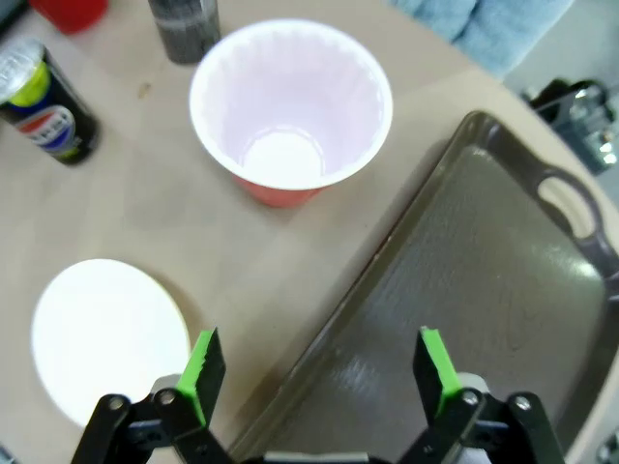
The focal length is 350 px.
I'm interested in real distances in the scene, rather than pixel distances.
* **point-to-point distance the point at <353, 333>–the point at <90, 294>:** 186mm
* **measured depth of the point at <393, 428>:** 237mm
* **range the point at <418, 48> to the point at <239, 427>:** 365mm
* **viewer distance to the point at <353, 333>:** 244mm
* **camera-to-point at <418, 48> distance:** 297mm
* **viewer distance to the point at <239, 427>:** 227mm
